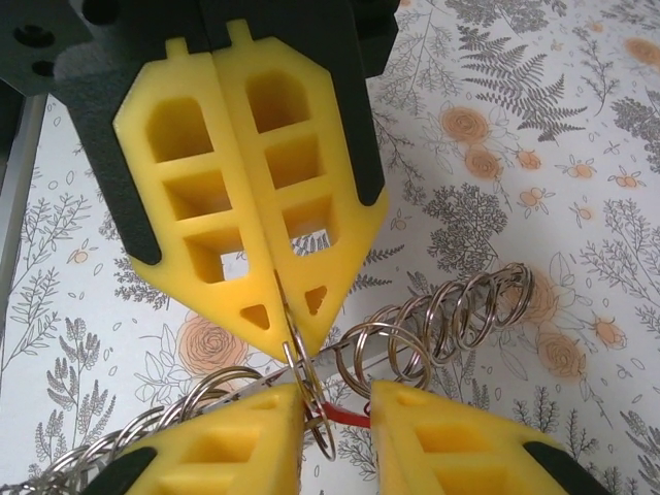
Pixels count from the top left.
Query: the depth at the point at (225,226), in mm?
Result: It's about 76 mm away.
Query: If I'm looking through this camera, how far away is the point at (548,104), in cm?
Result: Depth: 34.9 cm.
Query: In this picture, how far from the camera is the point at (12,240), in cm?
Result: About 24.6 cm from the camera.
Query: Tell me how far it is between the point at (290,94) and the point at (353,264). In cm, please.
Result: Approximately 3.6 cm.
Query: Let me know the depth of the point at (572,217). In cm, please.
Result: The depth is 29.2 cm.
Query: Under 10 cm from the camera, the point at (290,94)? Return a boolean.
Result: true
